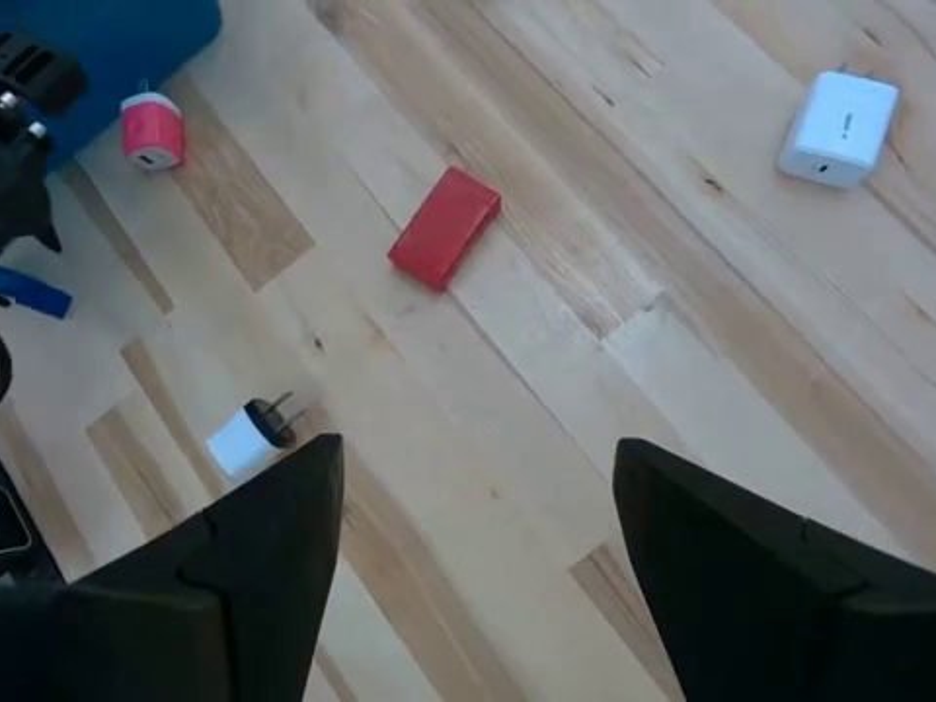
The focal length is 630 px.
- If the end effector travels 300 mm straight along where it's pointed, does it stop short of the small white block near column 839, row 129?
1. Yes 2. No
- 2. No
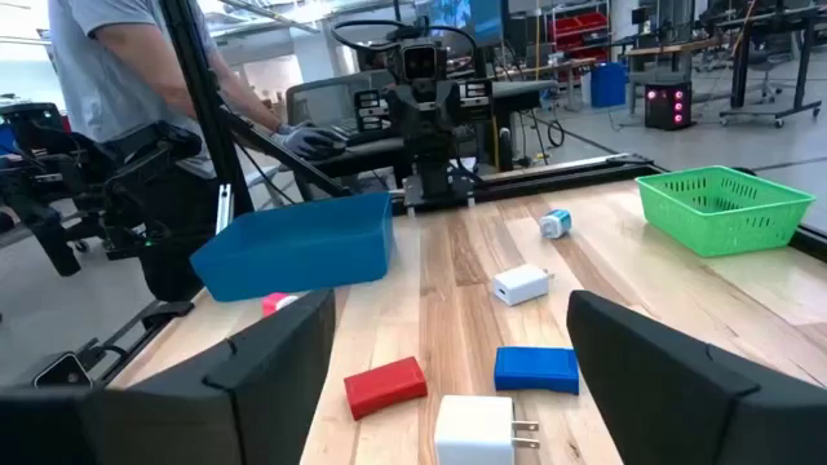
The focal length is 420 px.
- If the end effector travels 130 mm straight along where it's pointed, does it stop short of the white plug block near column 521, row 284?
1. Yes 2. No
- 1. Yes
